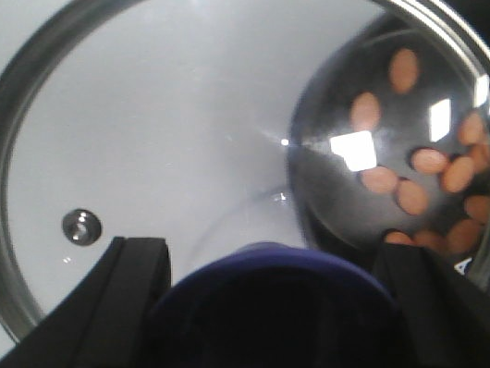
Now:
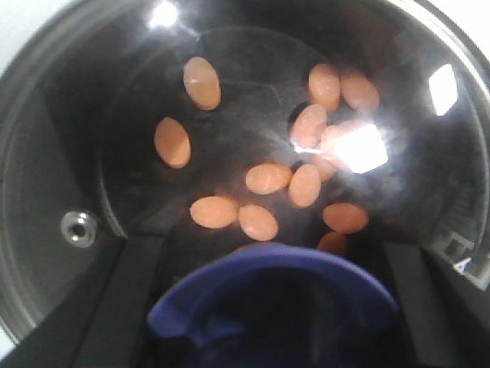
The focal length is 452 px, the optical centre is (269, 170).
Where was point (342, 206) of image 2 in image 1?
[484, 200]
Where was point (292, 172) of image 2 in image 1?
[449, 161]
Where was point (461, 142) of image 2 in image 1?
out of view
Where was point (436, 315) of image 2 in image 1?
on the gripper
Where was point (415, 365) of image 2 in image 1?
on the gripper
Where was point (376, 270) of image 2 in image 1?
on the gripper
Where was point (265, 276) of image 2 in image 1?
on the gripper
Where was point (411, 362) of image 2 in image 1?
on the gripper
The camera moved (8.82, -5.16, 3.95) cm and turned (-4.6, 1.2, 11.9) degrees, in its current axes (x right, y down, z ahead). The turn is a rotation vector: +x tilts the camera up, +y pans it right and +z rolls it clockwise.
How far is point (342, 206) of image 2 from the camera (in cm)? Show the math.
Match in image 1: (484, 200)
Lens distortion: small
With the camera's turn undone = (484, 200) rotated by (4.6, -1.2, -11.9) degrees = (471, 120)
Disparity in x = 471 - 342 = 129 px
Pixels from centre = 471 - 269 = 202 px
Depth = (focal length * move right - pixels from centre * move ahead) / disparity = (452 * 8.82 - 202 * 3.95) / 129 = (3986.64 - 797.9) / 129 = 3188.74 / 129 = 24.7 cm
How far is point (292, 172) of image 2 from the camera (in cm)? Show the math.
Match in image 1: (449, 161)
Lens distortion: small
With the camera's turn undone = (449, 161) rotated by (4.6, -1.2, -11.9) degrees = (430, 89)
Disparity in x = 430 - 292 = 138 px
Pixels from centre = 430 - 269 = 161 px
Depth = (focal length * move right - pixels from centre * move ahead) / disparity = (452 * 8.82 - 161 * 3.95) / 138 = (3986.64 - 635.95) / 138 = 3350.69 / 138 = 24.3 cm
